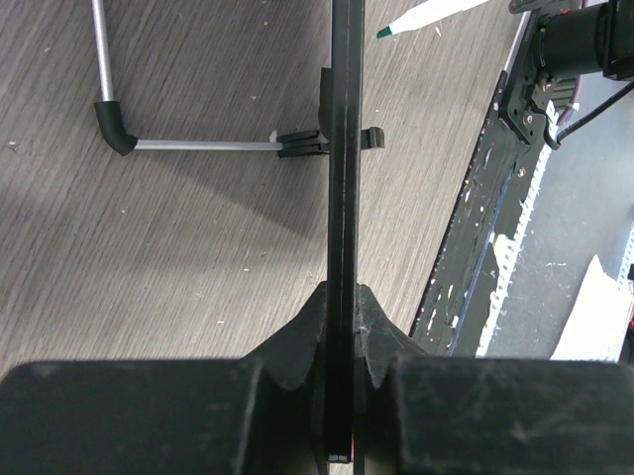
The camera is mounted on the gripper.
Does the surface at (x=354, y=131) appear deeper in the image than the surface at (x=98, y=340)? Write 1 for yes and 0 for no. 0
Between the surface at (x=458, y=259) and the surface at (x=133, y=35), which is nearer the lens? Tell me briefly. The surface at (x=133, y=35), by the look of it.
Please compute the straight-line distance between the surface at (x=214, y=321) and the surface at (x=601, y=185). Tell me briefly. Straight line: 0.596 m.
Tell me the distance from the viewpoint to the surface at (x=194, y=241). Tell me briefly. Approximately 0.248 m.
